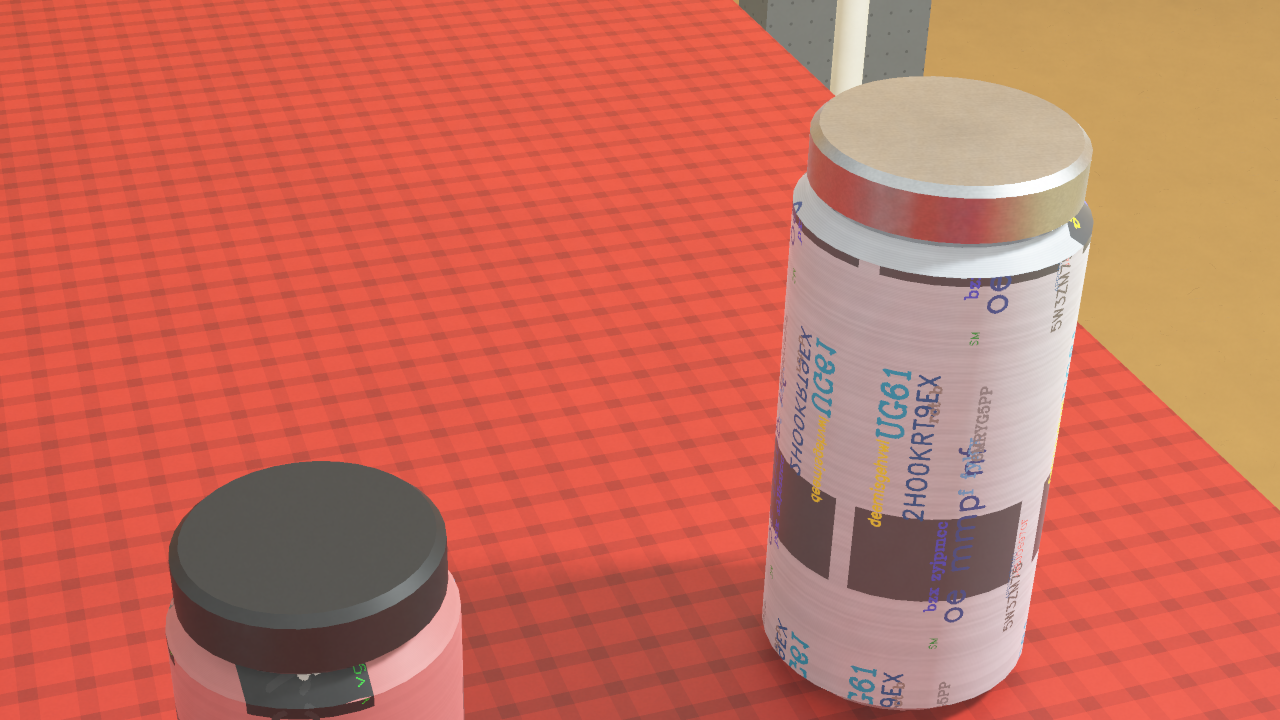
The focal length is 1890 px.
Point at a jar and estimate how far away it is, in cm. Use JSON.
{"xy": [922, 385], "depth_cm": 42.8}
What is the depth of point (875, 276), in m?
0.42
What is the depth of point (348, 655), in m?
0.37
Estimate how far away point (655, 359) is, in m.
0.63
